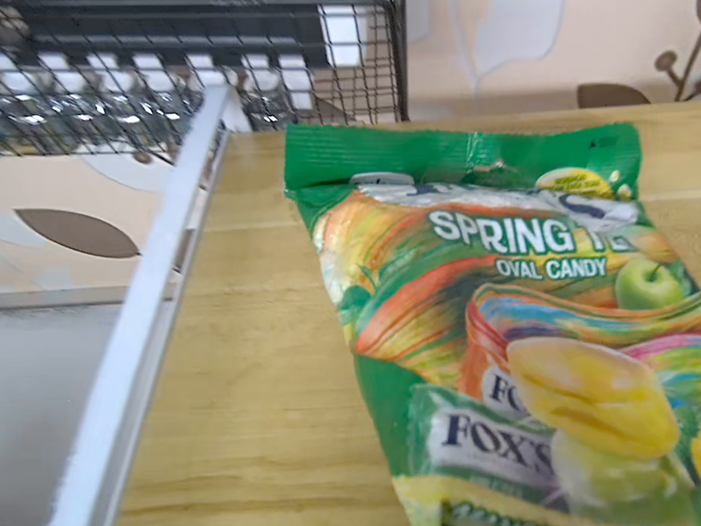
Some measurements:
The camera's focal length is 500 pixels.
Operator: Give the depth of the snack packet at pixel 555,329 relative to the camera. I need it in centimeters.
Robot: 12.4cm
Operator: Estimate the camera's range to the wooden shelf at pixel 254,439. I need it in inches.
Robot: 6.7in
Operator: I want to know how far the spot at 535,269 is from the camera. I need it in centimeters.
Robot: 14.1cm
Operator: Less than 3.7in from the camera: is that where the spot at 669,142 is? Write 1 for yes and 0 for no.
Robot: 0
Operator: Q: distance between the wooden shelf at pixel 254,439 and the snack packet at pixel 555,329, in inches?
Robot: 4.1in
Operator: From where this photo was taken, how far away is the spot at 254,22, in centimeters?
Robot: 23.0cm
